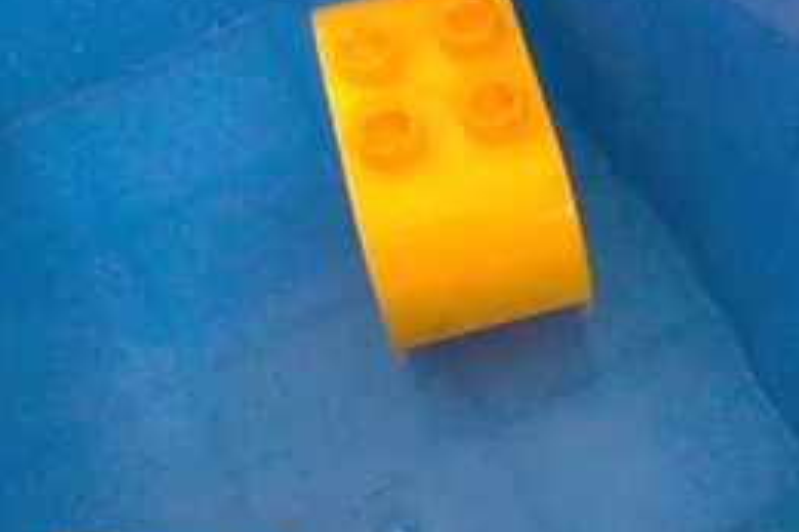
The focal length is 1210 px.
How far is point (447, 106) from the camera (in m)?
0.18
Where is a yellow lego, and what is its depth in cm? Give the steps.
Pixel: (468, 219)
Edge pixels: (349, 182), (552, 131)
Size in the image = sqrt((552 - 349)^2 + (182 - 131)^2) = 209 px
Real size ≈ 3.1 cm
Distance from the camera = focal length * real size / size in the image = 1210 * 3.1 / 209 = 17.9 cm
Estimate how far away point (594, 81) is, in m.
0.20
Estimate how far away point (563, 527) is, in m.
0.19
